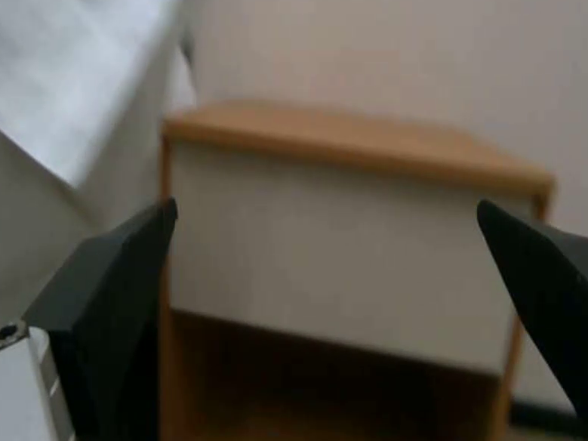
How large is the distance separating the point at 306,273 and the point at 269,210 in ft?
0.209

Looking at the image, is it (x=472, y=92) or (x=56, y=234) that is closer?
(x=56, y=234)

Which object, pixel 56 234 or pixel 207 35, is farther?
pixel 207 35

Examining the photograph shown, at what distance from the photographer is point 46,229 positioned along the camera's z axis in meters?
0.231

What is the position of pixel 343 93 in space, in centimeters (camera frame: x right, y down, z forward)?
(8.8, -17.3, 66.3)

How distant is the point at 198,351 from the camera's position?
53.4 cm

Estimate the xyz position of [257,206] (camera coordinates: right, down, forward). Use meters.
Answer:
(-0.038, -0.011, 0.379)

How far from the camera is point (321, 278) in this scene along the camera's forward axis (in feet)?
1.278

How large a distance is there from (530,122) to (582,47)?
11.6cm

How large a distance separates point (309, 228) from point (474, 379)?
267 millimetres

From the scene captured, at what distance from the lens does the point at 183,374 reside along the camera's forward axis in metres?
0.476

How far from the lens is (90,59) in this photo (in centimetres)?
13.9

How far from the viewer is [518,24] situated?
0.605 metres

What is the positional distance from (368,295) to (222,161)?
184 mm

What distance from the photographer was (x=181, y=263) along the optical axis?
0.406 m

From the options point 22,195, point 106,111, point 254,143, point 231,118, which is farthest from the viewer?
point 231,118

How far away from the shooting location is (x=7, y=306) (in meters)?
0.227

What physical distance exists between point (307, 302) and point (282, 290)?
1.12 inches

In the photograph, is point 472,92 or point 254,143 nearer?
point 254,143

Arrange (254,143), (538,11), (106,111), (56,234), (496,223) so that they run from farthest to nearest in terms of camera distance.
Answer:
(538,11), (254,143), (56,234), (106,111), (496,223)

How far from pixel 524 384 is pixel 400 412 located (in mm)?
286

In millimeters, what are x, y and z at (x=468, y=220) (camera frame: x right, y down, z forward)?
(168, 0, 357)

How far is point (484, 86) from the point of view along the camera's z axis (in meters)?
0.632
